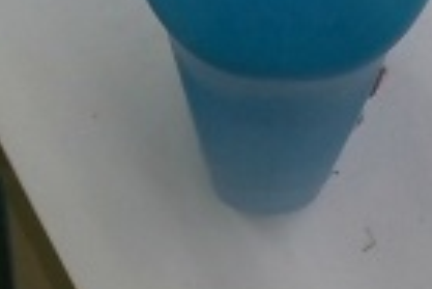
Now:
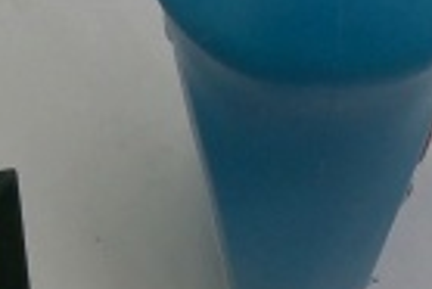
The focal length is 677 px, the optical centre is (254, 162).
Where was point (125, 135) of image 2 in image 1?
[122, 18]
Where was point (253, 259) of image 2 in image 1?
[226, 164]
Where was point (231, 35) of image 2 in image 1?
[202, 40]
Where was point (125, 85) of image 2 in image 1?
out of view
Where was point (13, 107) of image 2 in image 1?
out of view
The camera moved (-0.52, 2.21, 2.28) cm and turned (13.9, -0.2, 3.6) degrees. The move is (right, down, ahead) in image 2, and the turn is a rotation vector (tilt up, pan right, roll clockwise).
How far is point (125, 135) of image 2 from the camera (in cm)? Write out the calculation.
In image 1: (122, 18)
Lens distortion: small
Corrected for the turn = (122, 18) rotated by (-13.9, 0.2, -3.6) degrees = (124, 193)
Disparity in y = 193 - 135 = 58 px
Pixels from centre = 193 - 162 = 31 px
Depth = (focal length × move down - pixels from centre × move ahead) / disparity = (677 × 2.21 - 31 × 2.28) / 58 = (1496.17 - 70.68) / 58 = 1425.49 / 58 = 24.6 cm
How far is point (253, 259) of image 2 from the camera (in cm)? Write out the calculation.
In image 1: (226, 164)
Lens distortion: small
Corrected for the turn = (226, 164) rotated by (-13.9, 0.2, -3.6) degrees = (233, 333)
Disparity in y = 333 - 259 = 74 px
Pixels from centre = 333 - 162 = 171 px
Depth = (focal length × move down - pixels from centre × move ahead) / disparity = (677 × 2.21 - 171 × 2.28) / 74 = (1496.17 - 389.88) / 74 = 1106.29 / 74 = 14.9 cm
